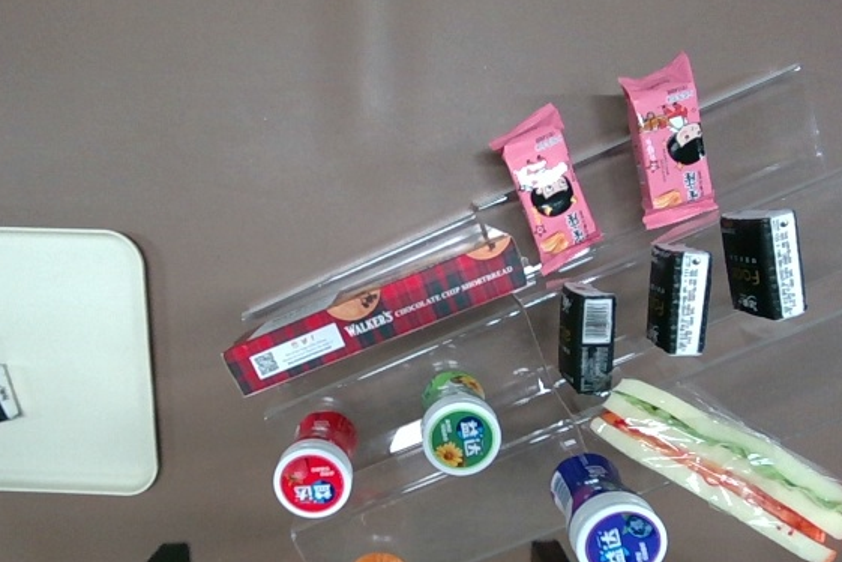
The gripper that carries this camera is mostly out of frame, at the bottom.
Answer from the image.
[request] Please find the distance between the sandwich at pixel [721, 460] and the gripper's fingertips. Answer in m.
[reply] Approximately 0.285 m.
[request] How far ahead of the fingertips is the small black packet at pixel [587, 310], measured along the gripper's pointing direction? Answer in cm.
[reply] 25.7 cm ahead.
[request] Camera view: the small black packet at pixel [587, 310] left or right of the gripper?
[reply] The small black packet at pixel [587, 310]? right.
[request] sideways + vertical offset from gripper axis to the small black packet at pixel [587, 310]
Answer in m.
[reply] You'd move 0.137 m right and 0.047 m up.
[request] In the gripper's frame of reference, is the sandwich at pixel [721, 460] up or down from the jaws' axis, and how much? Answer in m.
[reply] Go 0.041 m down.
